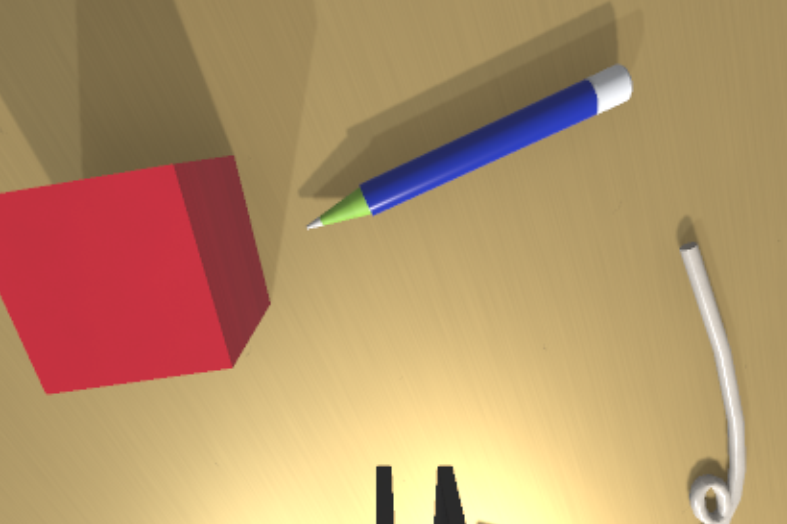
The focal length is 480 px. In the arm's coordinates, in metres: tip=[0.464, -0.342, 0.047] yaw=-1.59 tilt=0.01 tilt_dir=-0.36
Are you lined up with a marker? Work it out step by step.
Marker: at (484, 144)
Where the gripper would land: (394, 340)
Error right in the picture: about 0.029 m
Error up in the picture: about 0.081 m
Picture right, in the arm's axes = (cos(yaw), sin(yaw)) = (cos(-1.59), sin(-1.59)) = (-0.019, -1.000)
Picture up, in the arm's axes = (-sin(yaw), cos(yaw)) = (1.000, -0.019)
Move = error right * picture right + error up * picture up = 0.029 * (-0.019, -1.000) + 0.081 * (1.000, -0.019) = (0.080, -0.031) m
Target = tip + move = (0.464, -0.342) + (0.080, -0.031) = (0.544, -0.373) m
Distance to move = sqrt(0.080^2 + (-0.031)^2) = 0.086 m
Lined up (within 0.02 m)? 0.086 >= 0.02, so no
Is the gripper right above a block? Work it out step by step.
Block: at (125, 273)
Where the gripper would land: (394, 340)
Error right in the picture: about -0.081 m
Error up in the picture: about 0.046 m
Picture right, in the arm's axes = (cos(yaw), sin(yaw)) = (cos(-1.59), sin(-1.59)) = (-0.019, -1.000)
Picture up, in the arm's axes = (-sin(yaw), cos(yaw)) = (1.000, -0.019)
Move = error right * picture right + error up * picture up = -0.081 * (-0.019, -1.000) + 0.046 * (1.000, -0.019) = (0.048, 0.080) m
Target = tip + move = (0.464, -0.342) + (0.048, 0.080) = (0.512, -0.262) m
Distance to move = sqrt(0.048^2 + 0.080^2) = 0.093 m
Lined up (within 0.02 m)? 0.093 >= 0.02, so no
